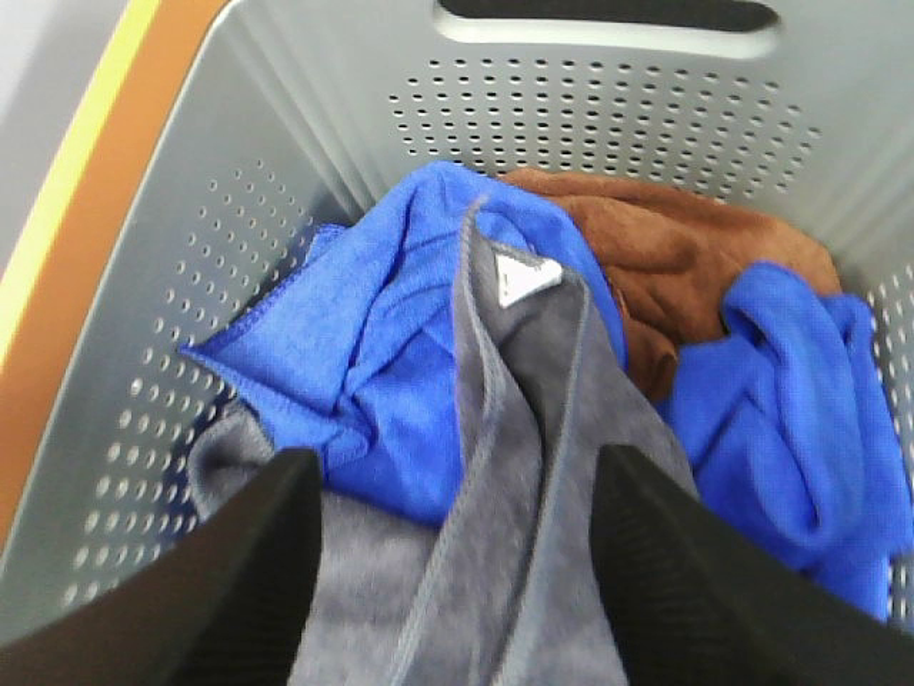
Sweeping sideways from the photo's centre, which direction gets you to the grey perforated basket at <286, 129> before you hit the edge, right or left?
Options: left | right
left
If the grey perforated basket at <286, 129> were shoved to the right across the picture, would it head toward the edge or the middle?
Options: the middle | the edge
the middle
